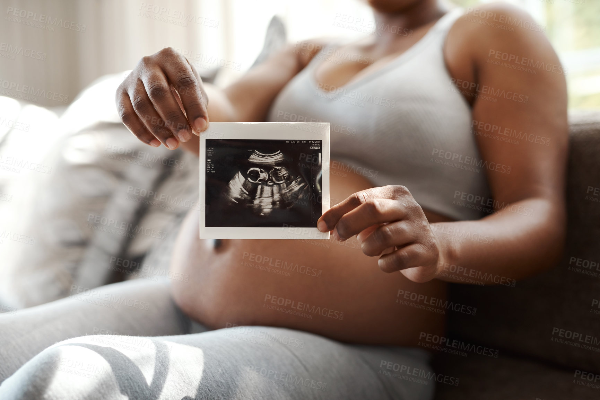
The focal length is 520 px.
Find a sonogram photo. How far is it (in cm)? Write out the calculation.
Pixel: (263, 182)
Opposite edges: (206, 183), (321, 182)
Span in the image = √((321 - 206)² + (183 - 182)²) = 115 px
Real span ≈ 9.8 cm
Depth = focal length × real span / span in the image = 520 × 9.8 / 115 = 44.3 cm
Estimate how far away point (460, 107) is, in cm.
56.0
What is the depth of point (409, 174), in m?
0.551
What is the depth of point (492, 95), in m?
0.543
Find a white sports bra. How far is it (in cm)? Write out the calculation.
Pixel: (399, 125)
Opposite edges: (303, 69), (485, 177)
Span in the image = √((485 - 303)² + (177 - 69)²) = 212 px
Real span ≈ 23.0 cm
Depth = focal length × real span / span in the image = 520 × 23.0 / 212 = 56.4 cm
